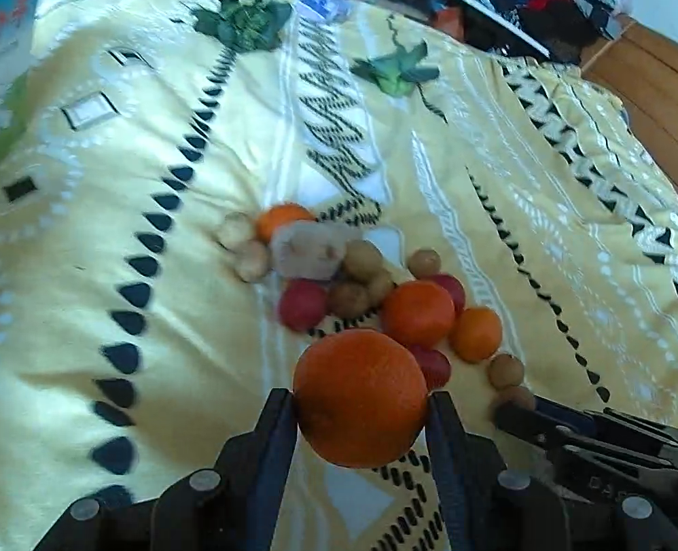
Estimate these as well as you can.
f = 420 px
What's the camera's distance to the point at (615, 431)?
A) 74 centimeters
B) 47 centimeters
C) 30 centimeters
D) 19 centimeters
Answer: D
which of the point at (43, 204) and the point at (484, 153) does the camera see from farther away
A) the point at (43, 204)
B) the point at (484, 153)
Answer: B
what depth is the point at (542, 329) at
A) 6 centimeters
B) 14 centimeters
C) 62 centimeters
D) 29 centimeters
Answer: D
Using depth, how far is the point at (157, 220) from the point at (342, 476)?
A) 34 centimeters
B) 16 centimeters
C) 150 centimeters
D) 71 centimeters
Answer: B
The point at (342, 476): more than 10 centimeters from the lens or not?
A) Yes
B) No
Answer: A
